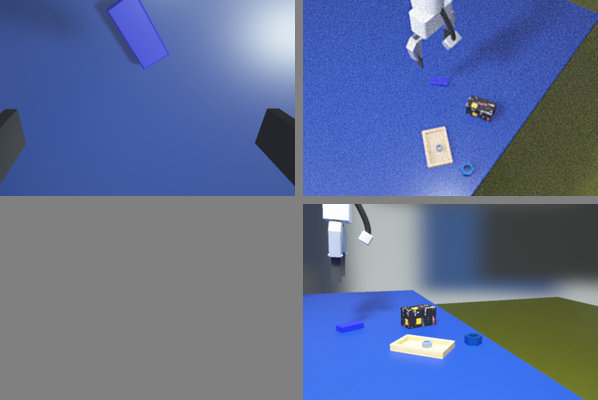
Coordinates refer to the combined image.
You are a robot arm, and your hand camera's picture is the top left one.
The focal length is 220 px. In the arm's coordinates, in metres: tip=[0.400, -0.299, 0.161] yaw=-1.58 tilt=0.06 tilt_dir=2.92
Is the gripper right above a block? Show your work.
Block: pixel (137, 30)
Where the gripper would land: (132, 51)
Error right in the image ≈ 0.004 m
Error up in the image ≈ 0.021 m
Image right, in the arm's axes = (cos(yaw), sin(yaw)) = (cos(-1.58), sin(-1.58)) = (-0.009, -1.000)
Image up, in the arm's axes = (-sin(yaw), cos(yaw)) = (1.000, -0.009)
Move = error right * image right + error up * image up = 0.004 * (-0.009, -1.000) + 0.021 * (1.000, -0.009) = (0.021, -0.004) m
New position = tip + move = (0.400, -0.299) + (0.021, -0.004) = (0.421, -0.303) m
Distance to move = sqrt(0.021^2 + (-0.004)^2) = 0.021 m
Lined up (within 0.02 m)? 0.021 >= 0.02, so no
